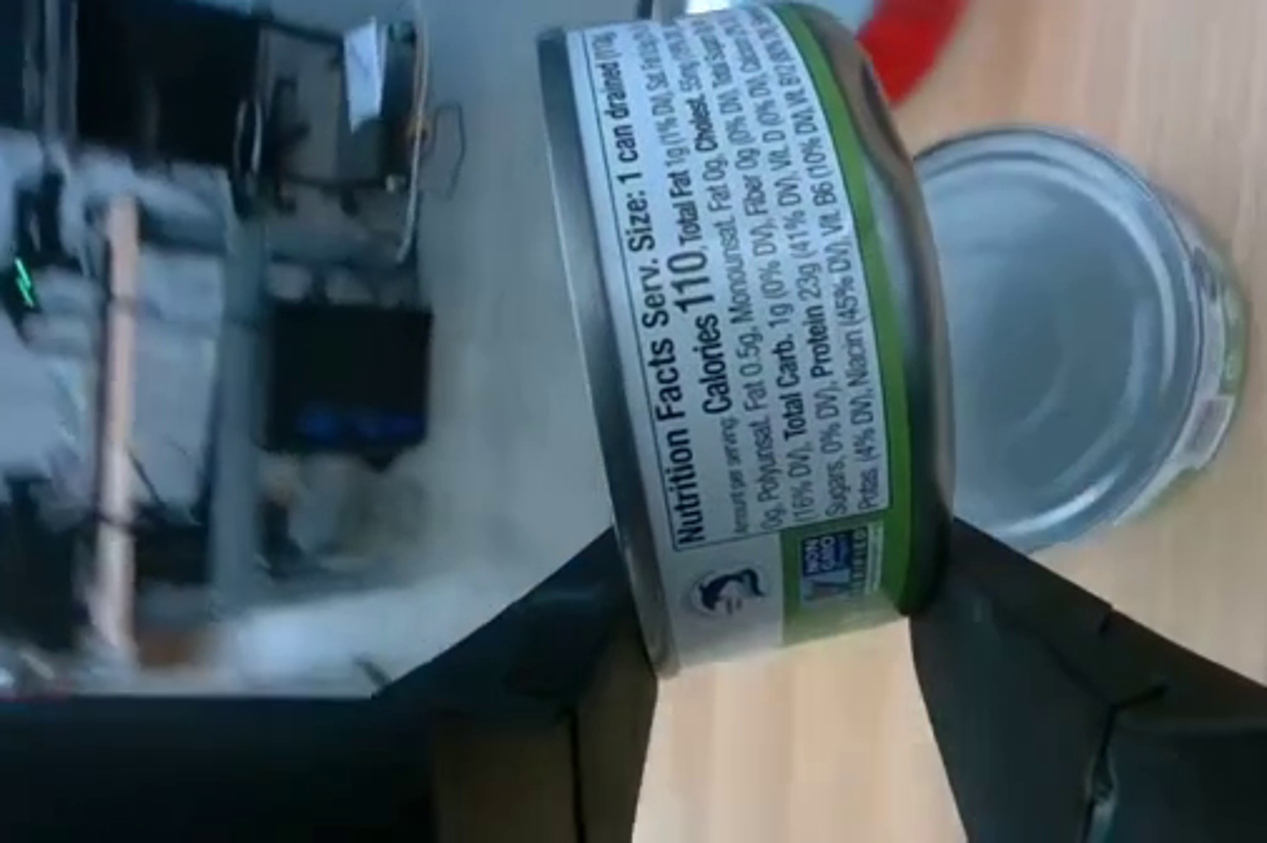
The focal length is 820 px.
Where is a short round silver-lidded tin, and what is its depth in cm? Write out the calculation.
Pixel: (1090, 287)
Endpoints: (1071, 137), (1111, 524)
Apparent span = sqrt((1111 - 1071)**2 + (524 - 137)**2) = 389 px
Real span ~ 6.8 cm
Distance from the camera = focal length * real span / apparent span = 820 * 6.8 / 389 = 14.3 cm
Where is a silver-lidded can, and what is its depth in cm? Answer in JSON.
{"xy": [748, 249], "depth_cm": 7.2}
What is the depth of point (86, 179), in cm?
250.8
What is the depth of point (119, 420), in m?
2.417
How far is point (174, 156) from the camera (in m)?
2.771
